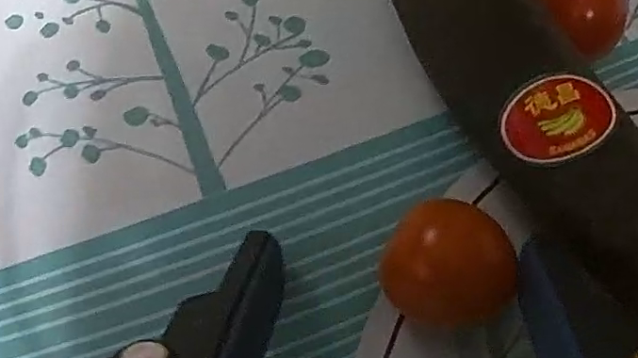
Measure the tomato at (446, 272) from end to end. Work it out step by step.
Actual size: about 2.7 cm
Edge pixels: (408, 318), (492, 218)
Size in pixels = sqrt((492 - 408)^2 + (318 - 218)^2) = 131 px
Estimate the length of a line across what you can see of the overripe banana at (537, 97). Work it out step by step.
Actual size: about 3.2 cm
Edge pixels: (474, 145), (585, 61)
Size in pixels = sqrt((585 - 474)^2 + (145 - 61)^2) = 139 px
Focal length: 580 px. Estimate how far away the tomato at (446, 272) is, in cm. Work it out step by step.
Depth = focal length * actual size / size in pixels = 580 * 2.7 / 131 = 12.0 cm
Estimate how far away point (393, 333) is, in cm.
12.4
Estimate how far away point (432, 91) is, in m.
0.150
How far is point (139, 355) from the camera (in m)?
0.074
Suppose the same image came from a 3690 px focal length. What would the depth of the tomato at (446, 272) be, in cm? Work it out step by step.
Depth = focal length * actual size / size in pixels = 3690 * 2.7 / 131 = 76.1 cm
